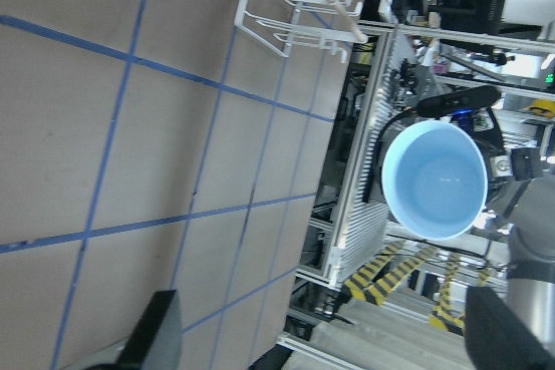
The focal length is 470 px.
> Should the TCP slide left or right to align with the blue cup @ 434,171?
Right.
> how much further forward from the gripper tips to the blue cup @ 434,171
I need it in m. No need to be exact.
0.27 m.
